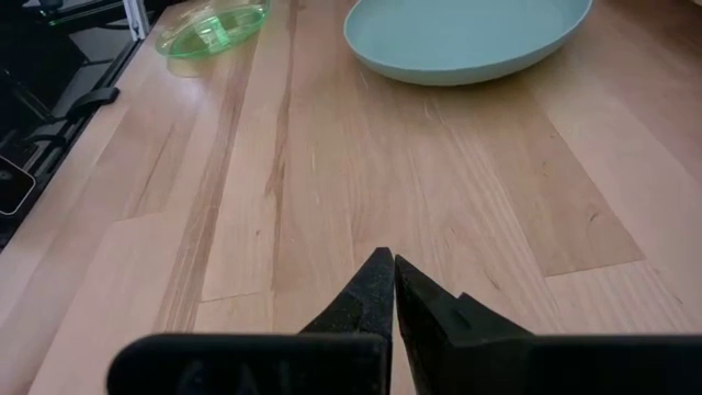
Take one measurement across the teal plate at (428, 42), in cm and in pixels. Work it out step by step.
Actual span: about 16.4 cm
Edges: (348, 42), (564, 42)
Apparent span = 564 - 348 = 216 px
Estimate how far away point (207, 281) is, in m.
0.213
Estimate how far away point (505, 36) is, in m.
0.296
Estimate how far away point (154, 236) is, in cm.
24.8
